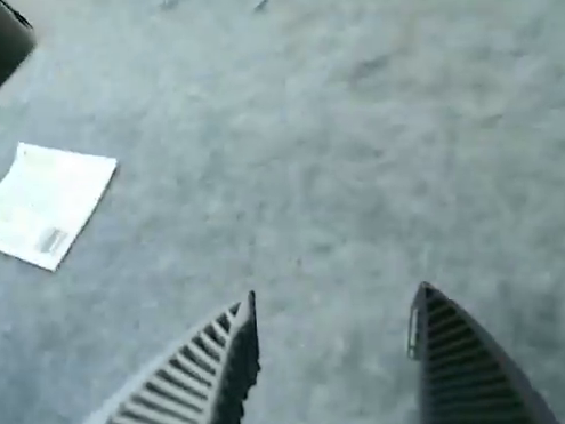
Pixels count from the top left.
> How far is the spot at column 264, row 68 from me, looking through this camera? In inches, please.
9.9 inches
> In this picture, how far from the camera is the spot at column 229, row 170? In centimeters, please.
22.8 centimeters
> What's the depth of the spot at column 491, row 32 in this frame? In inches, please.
8.3 inches
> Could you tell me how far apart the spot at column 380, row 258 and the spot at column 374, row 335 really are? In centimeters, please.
2.7 centimeters
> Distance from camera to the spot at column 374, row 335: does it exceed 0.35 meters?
no
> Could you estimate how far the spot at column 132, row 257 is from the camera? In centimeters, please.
22.8 centimeters
